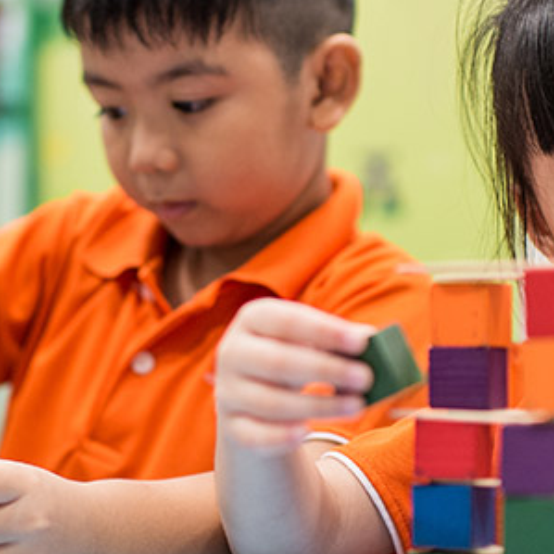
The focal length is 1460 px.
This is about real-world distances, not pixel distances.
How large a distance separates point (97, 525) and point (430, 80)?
3.46 ft

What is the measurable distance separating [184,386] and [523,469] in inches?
24.4

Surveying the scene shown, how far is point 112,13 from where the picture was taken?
1.18 meters

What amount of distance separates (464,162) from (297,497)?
1.02 m

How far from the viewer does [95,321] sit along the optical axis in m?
1.29

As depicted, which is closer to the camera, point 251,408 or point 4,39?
point 251,408

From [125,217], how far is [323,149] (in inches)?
8.5

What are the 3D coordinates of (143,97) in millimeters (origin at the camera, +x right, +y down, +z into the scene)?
(-106, -143, 1170)

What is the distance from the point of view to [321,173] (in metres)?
1.28

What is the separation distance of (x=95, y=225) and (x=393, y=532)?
572 millimetres

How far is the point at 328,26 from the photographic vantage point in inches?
49.9

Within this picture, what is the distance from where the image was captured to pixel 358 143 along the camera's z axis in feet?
6.03

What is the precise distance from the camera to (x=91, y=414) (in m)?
1.22

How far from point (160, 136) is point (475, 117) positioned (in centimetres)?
37

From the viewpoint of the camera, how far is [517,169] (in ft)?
3.28

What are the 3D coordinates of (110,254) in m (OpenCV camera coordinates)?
(-0.15, -0.02, 1.32)

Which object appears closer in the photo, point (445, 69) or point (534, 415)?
point (534, 415)

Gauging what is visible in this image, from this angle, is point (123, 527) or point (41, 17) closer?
point (123, 527)

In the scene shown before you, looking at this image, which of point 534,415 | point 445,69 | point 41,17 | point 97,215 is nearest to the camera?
point 534,415

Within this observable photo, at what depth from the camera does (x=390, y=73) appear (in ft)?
5.92

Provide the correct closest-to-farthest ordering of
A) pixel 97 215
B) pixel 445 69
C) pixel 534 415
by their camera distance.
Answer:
pixel 534 415 < pixel 97 215 < pixel 445 69

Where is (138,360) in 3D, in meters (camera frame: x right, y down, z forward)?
(-0.11, 0.07, 1.22)

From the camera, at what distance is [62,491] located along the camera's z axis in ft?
2.75
